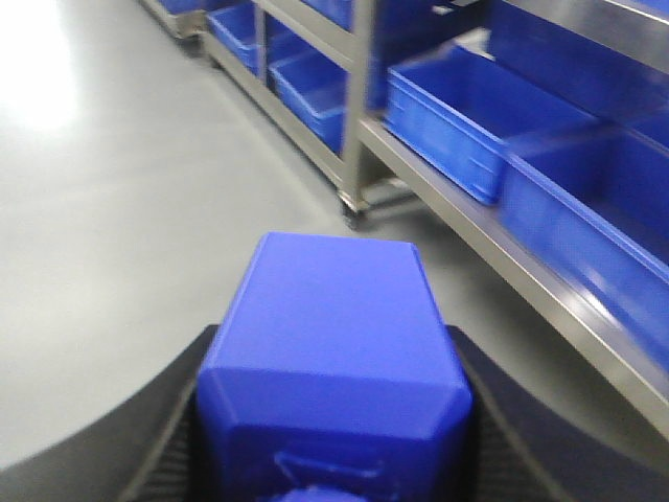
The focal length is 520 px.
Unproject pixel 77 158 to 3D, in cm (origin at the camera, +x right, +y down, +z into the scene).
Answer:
(-93.0, -27.0, 189.1)

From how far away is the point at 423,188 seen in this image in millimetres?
1255

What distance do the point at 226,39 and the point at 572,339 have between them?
6.142 ft

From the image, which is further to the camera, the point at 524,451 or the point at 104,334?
the point at 104,334

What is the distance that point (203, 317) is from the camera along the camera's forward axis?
1368 mm

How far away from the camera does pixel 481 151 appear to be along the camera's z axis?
1.136m

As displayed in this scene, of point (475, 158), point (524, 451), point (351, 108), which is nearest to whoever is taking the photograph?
point (524, 451)

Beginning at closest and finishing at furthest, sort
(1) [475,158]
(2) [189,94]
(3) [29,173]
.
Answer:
(1) [475,158] < (3) [29,173] < (2) [189,94]

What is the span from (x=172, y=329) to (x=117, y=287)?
23.2 cm

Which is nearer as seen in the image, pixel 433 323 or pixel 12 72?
pixel 433 323

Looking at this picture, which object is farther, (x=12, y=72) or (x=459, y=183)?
(x=12, y=72)

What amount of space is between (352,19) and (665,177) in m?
0.833

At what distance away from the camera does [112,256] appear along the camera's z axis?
1521mm

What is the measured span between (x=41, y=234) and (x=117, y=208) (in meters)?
0.231

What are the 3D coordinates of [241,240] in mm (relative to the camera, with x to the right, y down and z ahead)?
(-287, 23, 1610)

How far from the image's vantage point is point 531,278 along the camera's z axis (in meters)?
1.006

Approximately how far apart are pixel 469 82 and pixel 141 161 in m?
1.178

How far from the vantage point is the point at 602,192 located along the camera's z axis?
1.228 metres

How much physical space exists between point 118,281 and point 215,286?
0.878 ft

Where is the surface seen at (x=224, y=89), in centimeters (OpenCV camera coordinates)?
(-50.2, -65.6, 237.2)

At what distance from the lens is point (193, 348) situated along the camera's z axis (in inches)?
4.33

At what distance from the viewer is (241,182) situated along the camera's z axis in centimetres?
184.0

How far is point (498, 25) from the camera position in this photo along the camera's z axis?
141.8 cm
